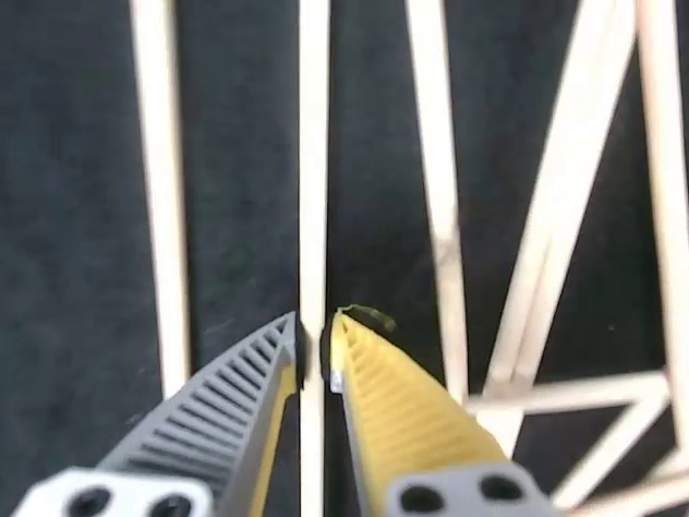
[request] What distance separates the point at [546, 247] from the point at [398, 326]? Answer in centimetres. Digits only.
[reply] 4.0
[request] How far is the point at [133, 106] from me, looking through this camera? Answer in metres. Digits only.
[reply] 0.106
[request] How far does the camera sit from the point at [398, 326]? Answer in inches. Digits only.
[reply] 5.0
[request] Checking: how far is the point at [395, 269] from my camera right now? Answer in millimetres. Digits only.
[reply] 121
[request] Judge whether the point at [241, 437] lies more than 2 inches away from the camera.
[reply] yes
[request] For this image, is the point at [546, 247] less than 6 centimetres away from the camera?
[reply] no
